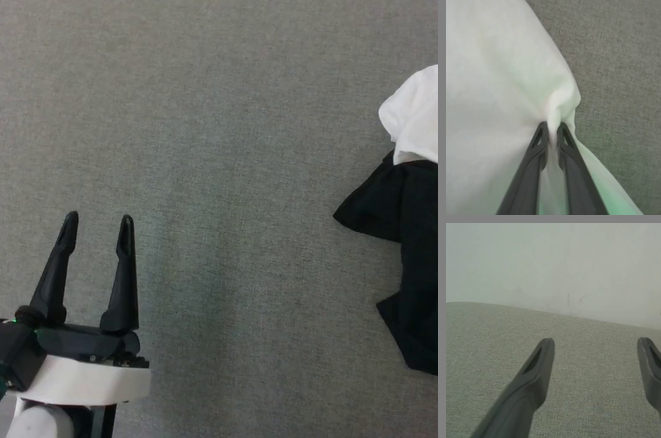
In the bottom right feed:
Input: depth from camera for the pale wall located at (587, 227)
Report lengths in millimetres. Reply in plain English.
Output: Looking through the camera, the pale wall located at (587, 227) is about 483 mm away.
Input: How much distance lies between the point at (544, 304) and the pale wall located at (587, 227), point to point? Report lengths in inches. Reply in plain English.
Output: In the real scene, the point at (544, 304) and the pale wall located at (587, 227) are separated by 9.3 in, point to point.
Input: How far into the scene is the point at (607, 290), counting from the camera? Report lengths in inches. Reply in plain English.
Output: In camera coordinates, the point at (607, 290) has a depth of 21.7 in.
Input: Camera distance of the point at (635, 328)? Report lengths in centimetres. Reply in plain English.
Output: Looking through the camera, the point at (635, 328) is about 40.9 cm away.
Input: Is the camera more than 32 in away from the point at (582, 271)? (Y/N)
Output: N.
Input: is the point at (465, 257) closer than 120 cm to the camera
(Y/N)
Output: Y.
